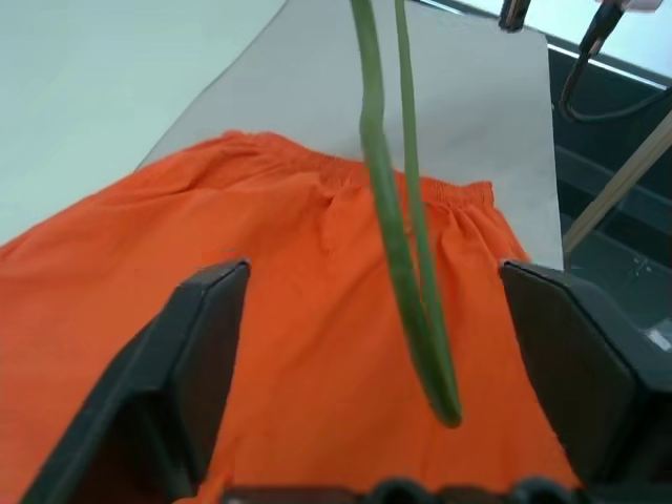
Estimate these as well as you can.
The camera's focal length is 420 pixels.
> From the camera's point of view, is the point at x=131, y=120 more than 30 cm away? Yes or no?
Yes
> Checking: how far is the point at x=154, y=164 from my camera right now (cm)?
Somewhere near 34.2 cm.
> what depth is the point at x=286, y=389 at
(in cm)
Roughly 25.7 cm.
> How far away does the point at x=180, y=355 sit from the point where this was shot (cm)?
I'd estimate 6.4 cm.
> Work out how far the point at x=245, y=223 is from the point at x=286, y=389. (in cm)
Straight line: 13.1 cm.
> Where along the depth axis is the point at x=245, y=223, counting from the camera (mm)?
About 321 mm from the camera.
